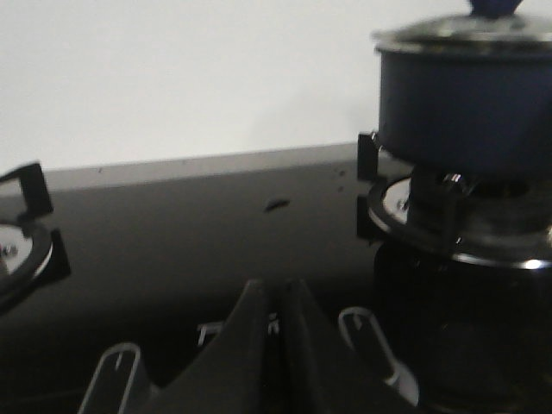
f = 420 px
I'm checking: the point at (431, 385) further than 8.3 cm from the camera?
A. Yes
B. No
A
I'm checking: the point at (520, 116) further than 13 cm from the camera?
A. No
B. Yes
B
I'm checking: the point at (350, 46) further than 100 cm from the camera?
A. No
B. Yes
A
